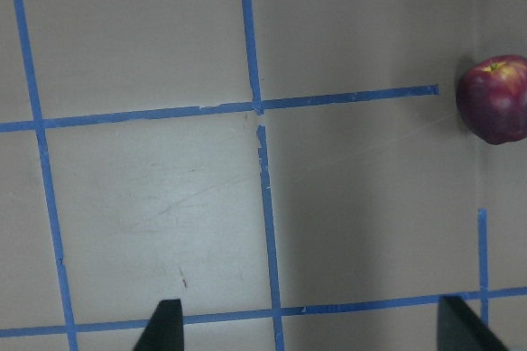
Which horizontal and vertical shift centers the end effector on the apple (inches)? 7.7 inches to the right, 3.6 inches up
Tell me whether the jaws would still fall short of the apple once pushed 5 inches along their axis. yes
